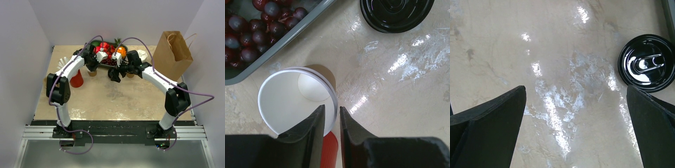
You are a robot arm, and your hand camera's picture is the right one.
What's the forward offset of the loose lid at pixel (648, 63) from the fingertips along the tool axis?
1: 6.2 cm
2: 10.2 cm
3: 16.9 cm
2: 10.2 cm
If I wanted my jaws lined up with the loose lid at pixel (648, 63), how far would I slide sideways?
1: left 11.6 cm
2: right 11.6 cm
2: right 11.6 cm
